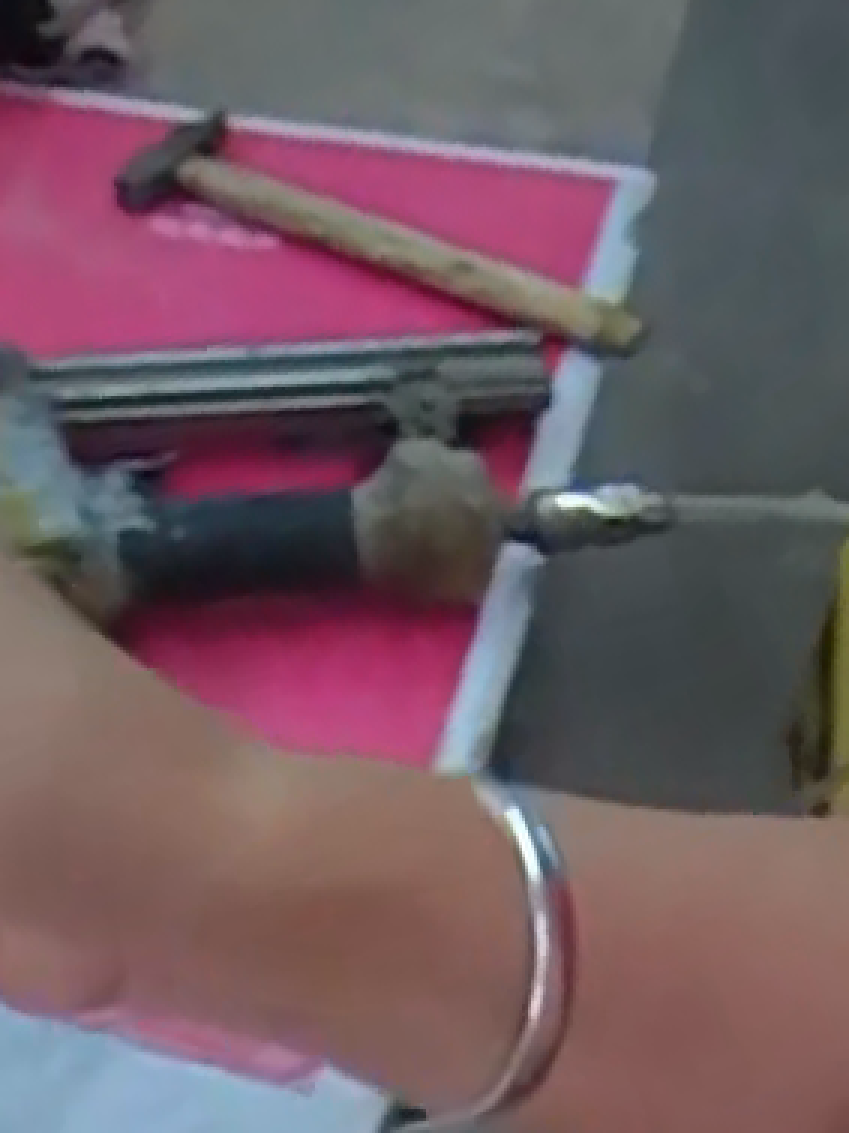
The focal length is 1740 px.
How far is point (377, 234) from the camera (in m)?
0.742
